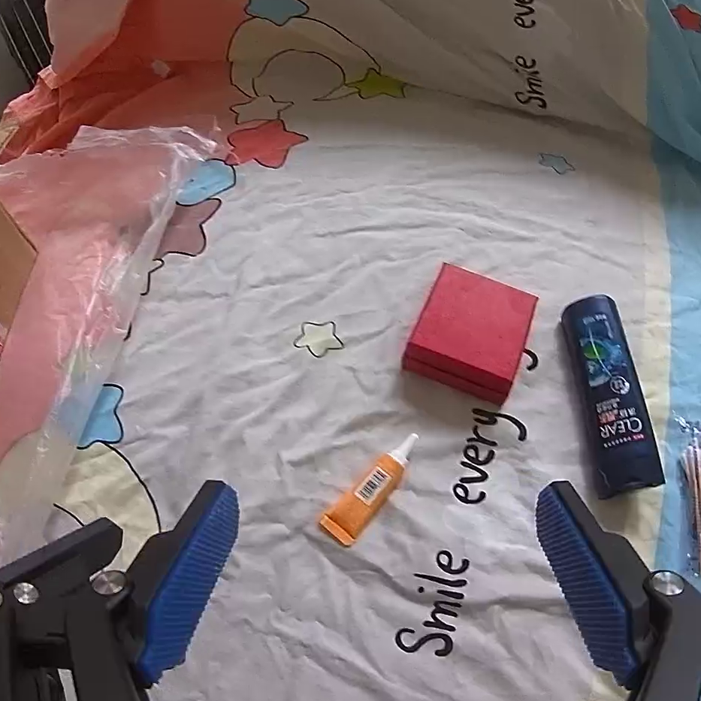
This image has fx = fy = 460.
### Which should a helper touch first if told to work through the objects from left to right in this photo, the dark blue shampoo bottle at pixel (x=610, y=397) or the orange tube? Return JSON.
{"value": "the orange tube"}

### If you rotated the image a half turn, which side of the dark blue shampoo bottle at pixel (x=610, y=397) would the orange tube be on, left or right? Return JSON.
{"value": "right"}

